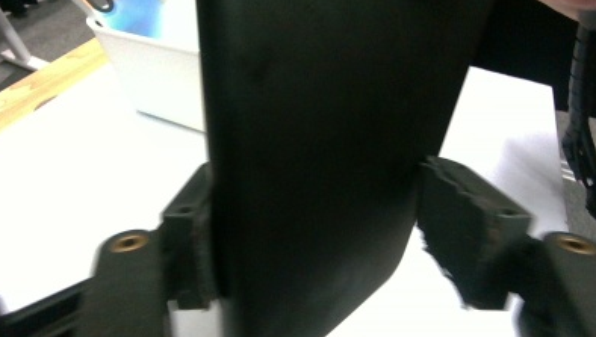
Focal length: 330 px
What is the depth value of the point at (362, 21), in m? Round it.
0.07
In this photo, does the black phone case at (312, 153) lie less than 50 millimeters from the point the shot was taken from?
No.
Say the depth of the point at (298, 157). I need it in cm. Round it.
7
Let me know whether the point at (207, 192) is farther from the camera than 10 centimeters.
No.
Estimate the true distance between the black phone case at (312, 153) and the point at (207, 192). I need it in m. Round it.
0.03
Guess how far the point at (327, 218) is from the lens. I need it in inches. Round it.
3
